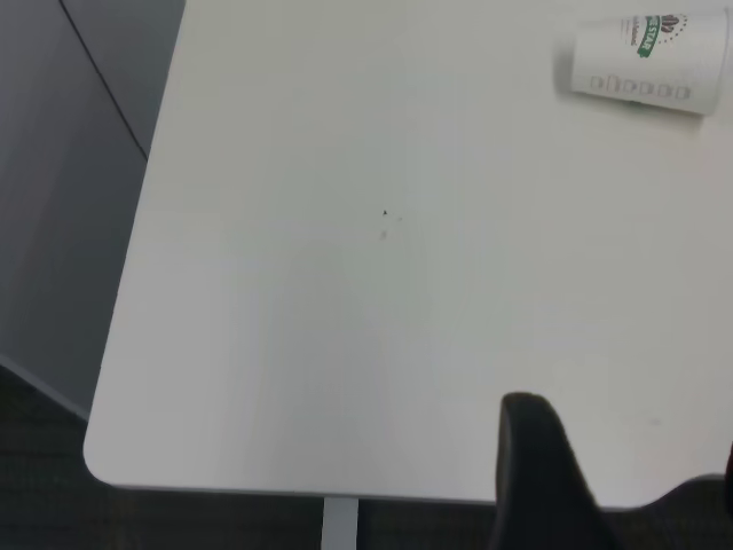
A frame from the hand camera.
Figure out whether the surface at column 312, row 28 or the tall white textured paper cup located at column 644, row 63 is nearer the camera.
Should be the tall white textured paper cup located at column 644, row 63.
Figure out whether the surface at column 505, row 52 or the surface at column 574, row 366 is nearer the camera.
Should be the surface at column 574, row 366.
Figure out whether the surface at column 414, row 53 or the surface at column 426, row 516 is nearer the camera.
Should be the surface at column 414, row 53.
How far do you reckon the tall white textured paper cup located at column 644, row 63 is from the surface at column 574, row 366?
Looks like 25.6 cm.
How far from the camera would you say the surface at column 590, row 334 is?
The surface at column 590, row 334 sits about 53.6 cm away.
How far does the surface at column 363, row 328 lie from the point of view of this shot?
Somewhere near 54.8 cm.
